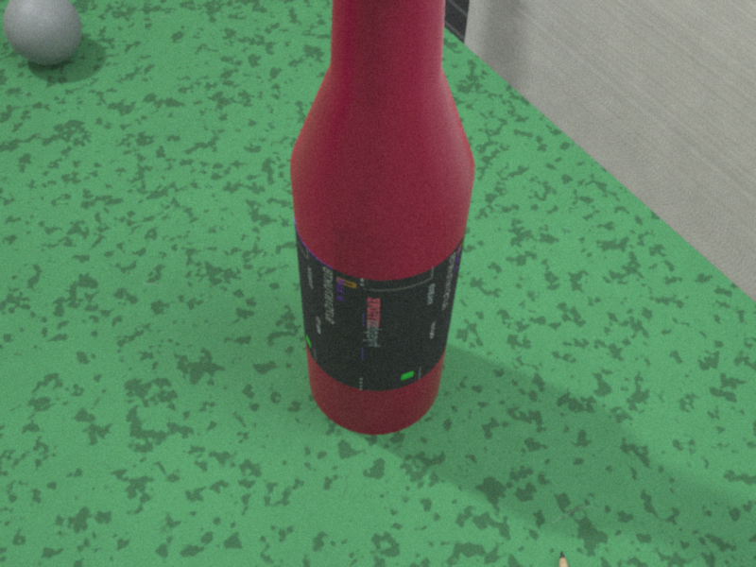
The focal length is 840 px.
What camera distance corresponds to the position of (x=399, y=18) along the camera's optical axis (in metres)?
0.210

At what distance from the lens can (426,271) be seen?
0.908 ft

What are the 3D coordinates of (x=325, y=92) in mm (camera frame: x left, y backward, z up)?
(15, -242, 55)

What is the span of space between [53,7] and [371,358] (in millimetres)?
304

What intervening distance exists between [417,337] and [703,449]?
0.490 feet

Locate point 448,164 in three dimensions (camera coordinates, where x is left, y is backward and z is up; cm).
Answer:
(-2.1, -25.2, 3.5)

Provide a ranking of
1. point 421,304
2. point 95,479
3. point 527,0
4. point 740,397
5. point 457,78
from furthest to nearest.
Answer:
point 527,0 → point 457,78 → point 740,397 → point 95,479 → point 421,304

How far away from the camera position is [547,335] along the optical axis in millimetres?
399

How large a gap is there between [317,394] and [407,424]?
0.042 m

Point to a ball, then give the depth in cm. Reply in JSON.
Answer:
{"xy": [42, 29], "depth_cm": 47.2}

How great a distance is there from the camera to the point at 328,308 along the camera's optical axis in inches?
11.72

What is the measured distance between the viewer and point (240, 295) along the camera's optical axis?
40.9 centimetres

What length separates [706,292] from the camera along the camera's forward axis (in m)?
0.416

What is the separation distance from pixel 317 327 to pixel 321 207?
0.072 meters

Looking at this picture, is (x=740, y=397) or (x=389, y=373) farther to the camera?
(x=740, y=397)

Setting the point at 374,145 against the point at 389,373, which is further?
the point at 389,373

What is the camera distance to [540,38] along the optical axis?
3.068ft

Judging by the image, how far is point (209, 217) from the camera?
1.434 feet
